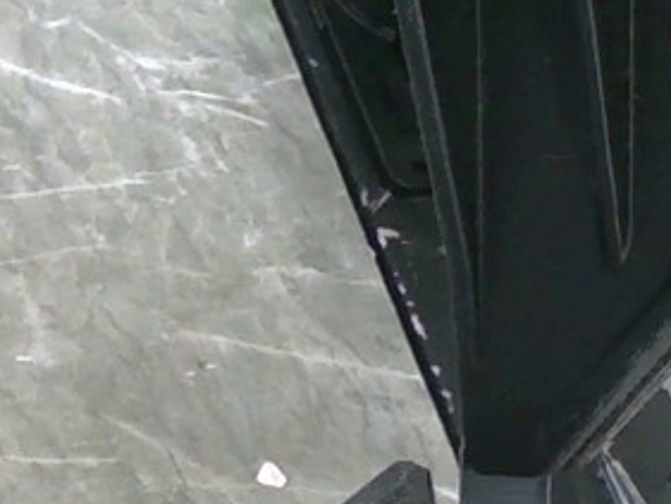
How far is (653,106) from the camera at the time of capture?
0.12m

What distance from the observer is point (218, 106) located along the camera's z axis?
0.43m

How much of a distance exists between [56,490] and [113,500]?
17 millimetres

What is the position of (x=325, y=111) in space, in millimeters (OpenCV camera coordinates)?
(-1, -58, 450)

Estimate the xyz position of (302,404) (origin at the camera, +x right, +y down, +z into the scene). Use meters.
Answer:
(-0.011, 0.055, 0.380)

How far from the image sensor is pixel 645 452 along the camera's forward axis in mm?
423

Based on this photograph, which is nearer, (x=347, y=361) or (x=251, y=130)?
(x=347, y=361)

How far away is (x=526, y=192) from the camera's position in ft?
0.43

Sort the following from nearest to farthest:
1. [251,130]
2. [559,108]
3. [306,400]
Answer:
1. [559,108]
2. [306,400]
3. [251,130]

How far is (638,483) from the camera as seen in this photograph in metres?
0.41

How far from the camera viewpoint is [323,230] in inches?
16.63

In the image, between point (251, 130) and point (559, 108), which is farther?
point (251, 130)

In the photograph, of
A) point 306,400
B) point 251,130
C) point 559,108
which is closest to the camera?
point 559,108

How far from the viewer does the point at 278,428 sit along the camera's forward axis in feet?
1.22

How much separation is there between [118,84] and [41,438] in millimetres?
141

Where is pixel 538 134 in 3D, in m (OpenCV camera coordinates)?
(0.025, -0.015, 0.129)

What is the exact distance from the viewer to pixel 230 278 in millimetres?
394

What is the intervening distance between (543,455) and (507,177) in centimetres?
3.7

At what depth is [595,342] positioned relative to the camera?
12.8cm

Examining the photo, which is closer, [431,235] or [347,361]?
[347,361]

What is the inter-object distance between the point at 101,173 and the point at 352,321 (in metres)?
0.10

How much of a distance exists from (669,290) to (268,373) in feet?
0.88

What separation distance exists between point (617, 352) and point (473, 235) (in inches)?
0.95
